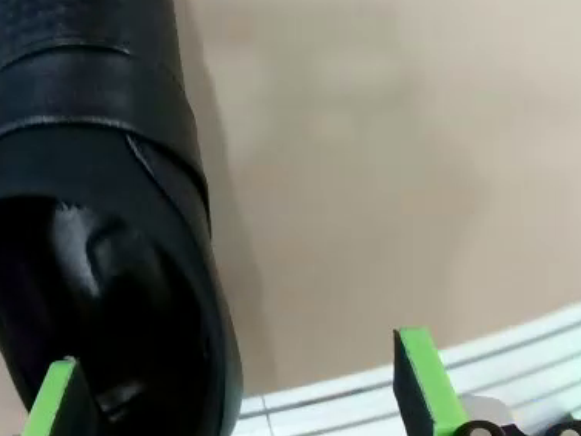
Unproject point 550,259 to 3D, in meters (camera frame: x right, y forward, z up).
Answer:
(0.125, 0.249, -0.020)

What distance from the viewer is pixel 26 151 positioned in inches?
4.77

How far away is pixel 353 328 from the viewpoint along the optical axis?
246 mm

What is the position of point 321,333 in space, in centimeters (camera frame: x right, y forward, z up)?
(1.4, 24.4, -5.1)

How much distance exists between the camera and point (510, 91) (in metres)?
0.226

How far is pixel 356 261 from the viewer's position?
23.7 cm

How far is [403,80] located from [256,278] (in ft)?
0.332

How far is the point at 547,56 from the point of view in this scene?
0.223 m

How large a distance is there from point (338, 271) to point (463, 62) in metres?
0.103

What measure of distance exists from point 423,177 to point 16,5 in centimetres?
16.8

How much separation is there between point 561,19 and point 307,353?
0.619 feet

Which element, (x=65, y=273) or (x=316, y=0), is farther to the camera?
(x=316, y=0)

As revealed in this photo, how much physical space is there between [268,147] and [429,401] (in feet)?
0.435

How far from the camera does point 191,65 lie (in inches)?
8.19

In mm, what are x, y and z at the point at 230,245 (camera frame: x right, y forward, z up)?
(-25, 229, -11)

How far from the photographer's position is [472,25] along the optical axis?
8.51 inches

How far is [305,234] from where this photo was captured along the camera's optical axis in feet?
0.759

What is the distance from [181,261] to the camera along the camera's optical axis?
135 millimetres

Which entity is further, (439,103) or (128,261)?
(439,103)

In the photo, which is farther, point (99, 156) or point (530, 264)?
point (530, 264)

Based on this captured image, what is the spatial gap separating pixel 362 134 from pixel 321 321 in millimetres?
82

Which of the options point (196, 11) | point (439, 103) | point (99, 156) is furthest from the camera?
point (439, 103)

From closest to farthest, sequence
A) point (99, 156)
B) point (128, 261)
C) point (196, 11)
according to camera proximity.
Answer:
1. point (99, 156)
2. point (128, 261)
3. point (196, 11)
